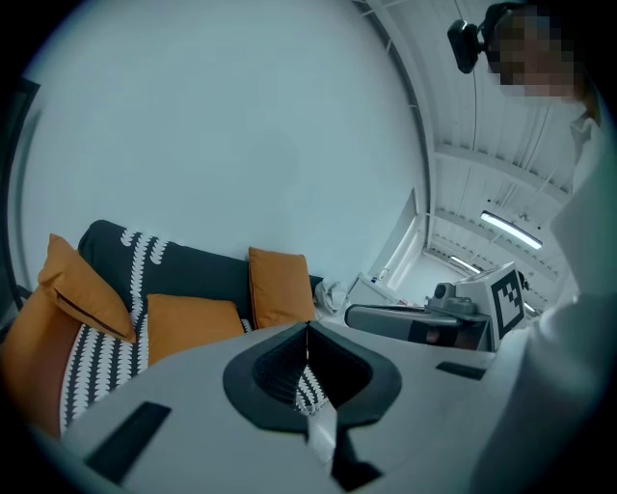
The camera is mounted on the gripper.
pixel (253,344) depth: 7 cm
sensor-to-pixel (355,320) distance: 12 cm
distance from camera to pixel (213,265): 57 cm
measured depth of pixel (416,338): 9 cm
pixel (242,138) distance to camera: 49 cm
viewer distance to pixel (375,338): 7 cm
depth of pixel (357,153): 88 cm
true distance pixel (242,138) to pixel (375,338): 72 cm
